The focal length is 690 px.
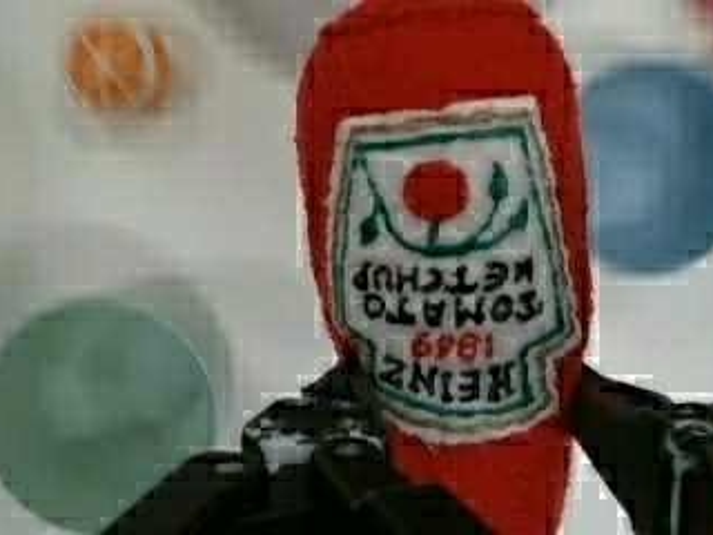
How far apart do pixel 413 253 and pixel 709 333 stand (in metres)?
0.296

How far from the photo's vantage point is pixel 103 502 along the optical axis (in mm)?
366

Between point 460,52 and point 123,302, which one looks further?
point 123,302

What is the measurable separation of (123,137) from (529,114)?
11.71 inches

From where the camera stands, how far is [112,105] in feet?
1.228

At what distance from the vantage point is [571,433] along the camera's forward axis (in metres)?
0.154

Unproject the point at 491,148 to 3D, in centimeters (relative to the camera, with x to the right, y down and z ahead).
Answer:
(2.6, -2.3, 13.3)

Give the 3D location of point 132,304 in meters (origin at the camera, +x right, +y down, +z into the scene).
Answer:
(-0.125, 0.021, 0.379)

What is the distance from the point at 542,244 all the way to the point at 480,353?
0.026 meters

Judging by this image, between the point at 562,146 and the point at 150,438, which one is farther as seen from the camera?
the point at 150,438

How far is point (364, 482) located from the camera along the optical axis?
0.327 feet

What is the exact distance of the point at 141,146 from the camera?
37.9 centimetres

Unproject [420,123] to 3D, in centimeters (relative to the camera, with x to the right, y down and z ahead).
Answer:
(1.2, -2.8, 13.2)

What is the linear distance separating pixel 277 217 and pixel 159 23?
0.408 ft

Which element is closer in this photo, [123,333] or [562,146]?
[562,146]

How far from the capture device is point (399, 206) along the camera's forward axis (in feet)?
0.450

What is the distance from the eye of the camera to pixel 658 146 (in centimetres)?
37.6

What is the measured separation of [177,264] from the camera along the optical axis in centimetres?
38.1

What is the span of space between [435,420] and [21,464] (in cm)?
30.1

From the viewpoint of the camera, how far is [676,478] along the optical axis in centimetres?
12.1

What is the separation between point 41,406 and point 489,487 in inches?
11.79
